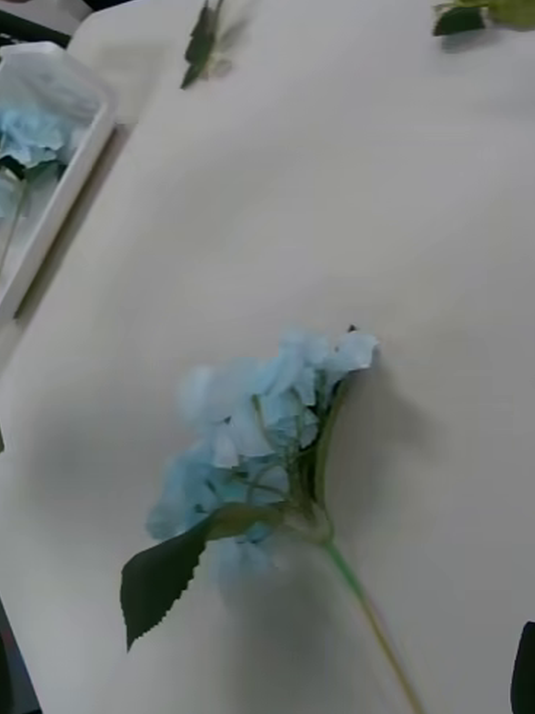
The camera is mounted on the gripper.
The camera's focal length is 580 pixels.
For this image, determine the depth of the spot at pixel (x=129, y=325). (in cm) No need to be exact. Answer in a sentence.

From the lens, the spot at pixel (x=129, y=325) is about 56 cm away.

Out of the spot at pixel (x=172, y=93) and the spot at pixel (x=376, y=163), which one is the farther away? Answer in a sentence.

Of the spot at pixel (x=172, y=93) and the spot at pixel (x=376, y=163), the more distant from the viewpoint is the spot at pixel (x=172, y=93).

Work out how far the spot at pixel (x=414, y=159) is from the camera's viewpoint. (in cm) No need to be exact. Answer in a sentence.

The spot at pixel (x=414, y=159) sits 38 cm from the camera.

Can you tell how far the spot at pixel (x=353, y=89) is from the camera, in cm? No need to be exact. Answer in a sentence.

The camera is separated from the spot at pixel (x=353, y=89) by 45 cm.

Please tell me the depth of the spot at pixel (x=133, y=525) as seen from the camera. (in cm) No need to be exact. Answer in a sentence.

The z-distance from the camera to the spot at pixel (x=133, y=525) is 45 cm.

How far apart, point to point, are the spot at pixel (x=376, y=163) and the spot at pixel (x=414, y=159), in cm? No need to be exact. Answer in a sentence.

The distance of the spot at pixel (x=376, y=163) from the spot at pixel (x=414, y=159) is about 3 cm.

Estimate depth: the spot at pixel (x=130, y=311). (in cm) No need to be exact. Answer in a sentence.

Along the camera's viewing axis, the spot at pixel (x=130, y=311) is 57 cm out.

